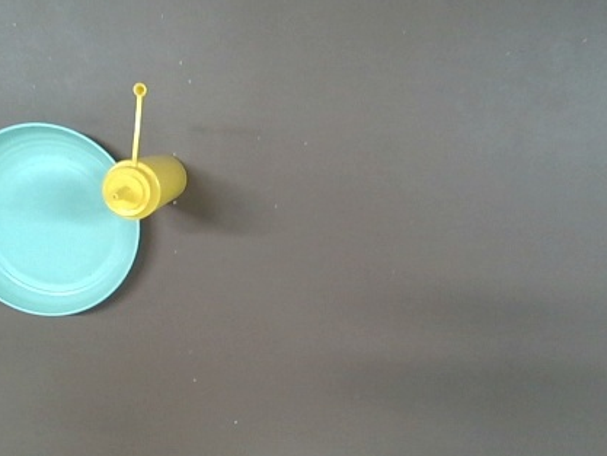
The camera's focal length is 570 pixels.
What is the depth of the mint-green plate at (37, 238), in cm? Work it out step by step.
True span ≈ 19.8 cm
Opposite edges: (5, 128), (77, 312)
Apparent span = √((77 − 5)² + (312 − 128)²) = 198 px
Depth = focal length × true span / apparent span = 570 × 19.8 / 198 = 57.0 cm
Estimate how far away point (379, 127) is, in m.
0.56
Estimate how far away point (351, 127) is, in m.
0.56
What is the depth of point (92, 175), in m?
0.57
